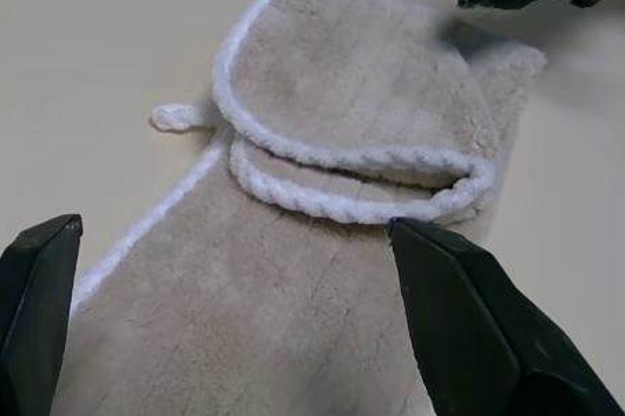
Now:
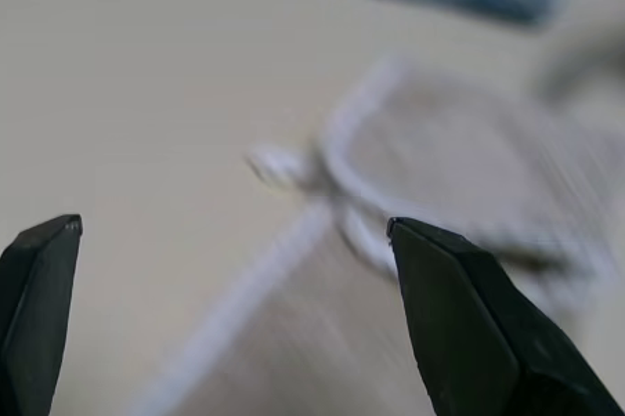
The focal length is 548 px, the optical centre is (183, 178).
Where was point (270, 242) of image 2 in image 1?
[159, 187]
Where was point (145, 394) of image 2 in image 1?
hidden
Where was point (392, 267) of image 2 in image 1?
[279, 198]
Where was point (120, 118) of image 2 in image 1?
[16, 83]
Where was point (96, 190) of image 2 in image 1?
out of view
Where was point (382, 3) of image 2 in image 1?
out of view
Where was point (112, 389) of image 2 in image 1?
out of view
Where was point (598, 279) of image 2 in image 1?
[494, 193]
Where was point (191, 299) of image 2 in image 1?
hidden
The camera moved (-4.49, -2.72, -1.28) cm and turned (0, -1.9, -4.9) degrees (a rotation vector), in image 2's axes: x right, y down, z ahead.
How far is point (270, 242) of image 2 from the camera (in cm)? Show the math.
Same point in image 1: (159, 187)
Lens distortion: small
With the camera's turn undone = (159, 187) rotated by (0, 1.9, 4.9) degrees = (176, 186)
Parallax in x = 176 − 270 = -94 px
Pixels from centre = 176 − 183 = -7 px
Depth = (focal length × move right − pixels from centre × move ahead) ÷ parallax = (548 × (-4.49) − (-7) × (-1.28)) ÷ (-94) = (-2460.52 − 8.96) ÷ (-94) = -2469.48 ÷ (-94) = 26.3 cm
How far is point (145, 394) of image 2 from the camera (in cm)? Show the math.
Same point in image 1: hidden, so can't triangulate
Estimated depth ≈ 21.2 cm
